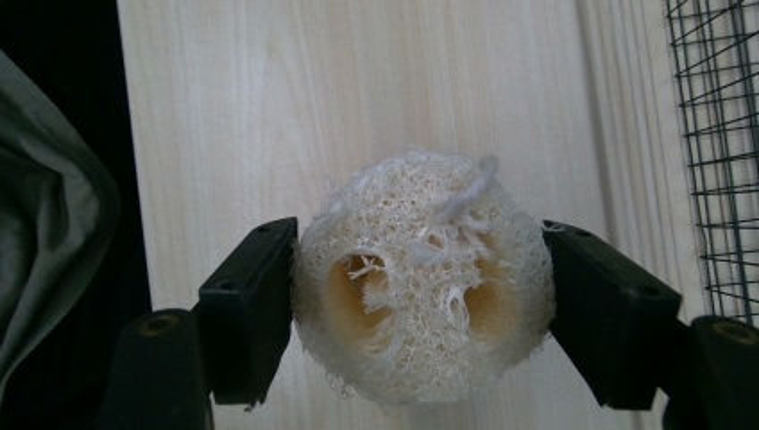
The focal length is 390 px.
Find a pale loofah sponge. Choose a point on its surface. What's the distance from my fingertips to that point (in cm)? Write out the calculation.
Where the fingertips would meet: at (409, 237), depth ~ 11.2 cm
Pale loofah sponge: at (423, 294), depth ~ 7.5 cm
Forward = object depth - fingertip depth = 7.5 - 11.2 = -3.7 cm
Right of the fingertips ~ 0.0 cm
Down from the fingertips ~ 0.9 cm
Straight-line distance = sqrt(forward**2 + right**2 + down**2) = sqrt((-3.7)**2 + 0.0**2 + 0.9**2) = 3.8 cm
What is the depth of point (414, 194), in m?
0.07
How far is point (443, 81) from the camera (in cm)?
17.6
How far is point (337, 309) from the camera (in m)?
0.08
